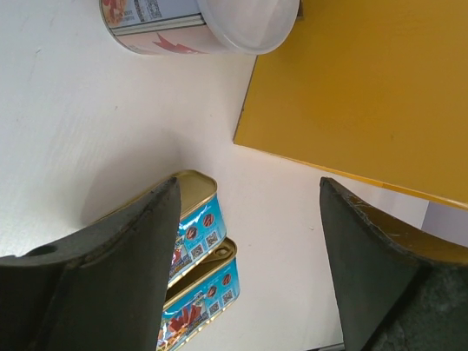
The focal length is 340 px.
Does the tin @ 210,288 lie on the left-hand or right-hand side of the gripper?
left
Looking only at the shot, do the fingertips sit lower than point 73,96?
yes
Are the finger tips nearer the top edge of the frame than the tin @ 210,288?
yes
